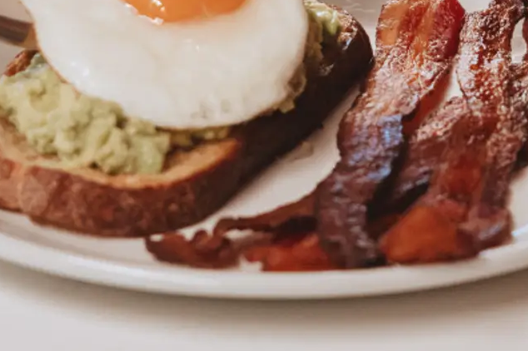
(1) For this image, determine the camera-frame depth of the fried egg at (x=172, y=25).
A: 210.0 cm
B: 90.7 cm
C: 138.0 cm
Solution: B
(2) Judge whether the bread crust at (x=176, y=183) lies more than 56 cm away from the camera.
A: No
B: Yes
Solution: B
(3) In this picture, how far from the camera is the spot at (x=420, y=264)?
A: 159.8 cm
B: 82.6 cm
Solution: B
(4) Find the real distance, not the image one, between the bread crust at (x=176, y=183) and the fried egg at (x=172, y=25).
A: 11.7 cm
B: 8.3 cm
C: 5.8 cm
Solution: C
